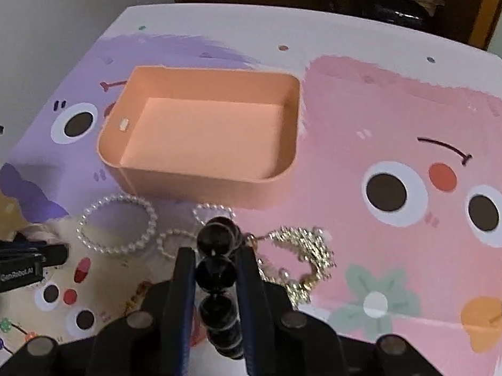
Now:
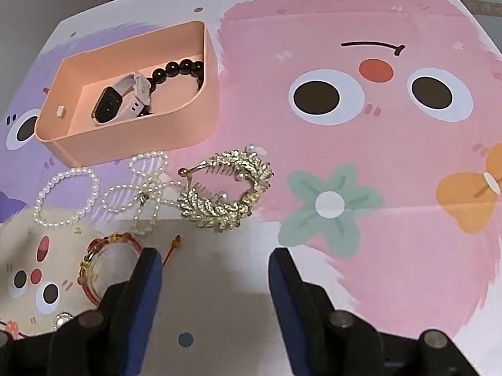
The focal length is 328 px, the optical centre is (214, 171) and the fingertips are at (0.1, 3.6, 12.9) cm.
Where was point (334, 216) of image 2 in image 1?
[377, 316]
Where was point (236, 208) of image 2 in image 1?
[296, 292]
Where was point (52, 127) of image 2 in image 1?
[113, 143]
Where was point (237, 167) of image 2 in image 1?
[303, 250]
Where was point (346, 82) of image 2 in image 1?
[415, 183]
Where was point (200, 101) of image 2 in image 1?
[285, 173]
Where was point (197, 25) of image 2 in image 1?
[292, 81]
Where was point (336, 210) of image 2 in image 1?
[379, 310]
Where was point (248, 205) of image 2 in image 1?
[307, 292]
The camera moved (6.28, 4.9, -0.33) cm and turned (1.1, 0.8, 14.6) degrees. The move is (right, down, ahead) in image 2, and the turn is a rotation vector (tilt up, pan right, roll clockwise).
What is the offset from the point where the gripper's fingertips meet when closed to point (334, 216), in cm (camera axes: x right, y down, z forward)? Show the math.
Same point in image 1: (377, 316)
Lens distortion: too large to triangulate
Estimated depth: about 21.2 cm
Right of the camera: about 8.2 cm
Down from the camera: about 3.0 cm
Offset = (right, down, depth) - fingertips = (8.2, 3.0, 21.2) - (0.1, 3.6, 12.9) = (8.1, -0.6, 8.3) cm
Between the fingers? no
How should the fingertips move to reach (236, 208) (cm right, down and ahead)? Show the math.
Same point in image 1: (296, 292)
Lens distortion: too large to triangulate
Estimated depth: about 23.5 cm
Right of the camera = (x - centre x) * depth / focal length = (236 - 214) * 23.5 / 328 = 1.6 cm
Down from the camera = (y - centre y) * depth / focal length = (208 - 171) * 23.5 / 328 = 2.7 cm
Offset = (right, down, depth) - fingertips = (1.6, 2.7, 23.5) - (0.1, 3.6, 12.9) = (1.5, -0.9, 10.6) cm
Between the fingers? no
